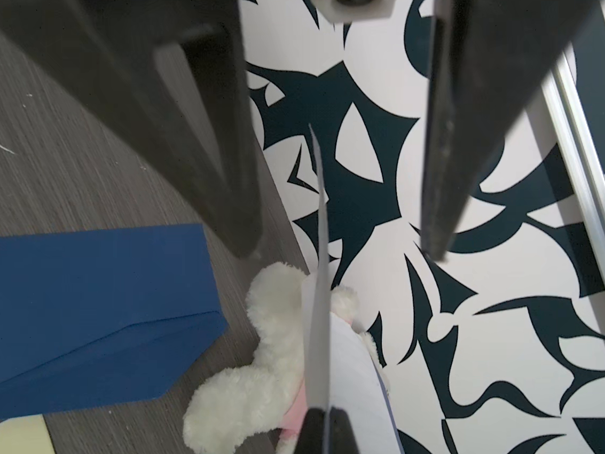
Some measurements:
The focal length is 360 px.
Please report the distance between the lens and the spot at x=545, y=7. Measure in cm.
approx. 4.4 cm
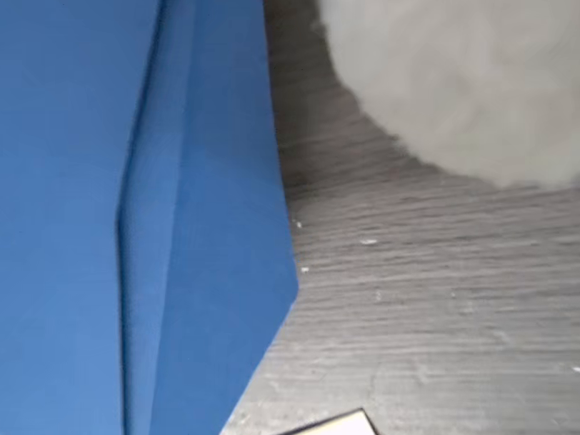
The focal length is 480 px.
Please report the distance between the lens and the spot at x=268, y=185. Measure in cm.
approx. 14.7 cm
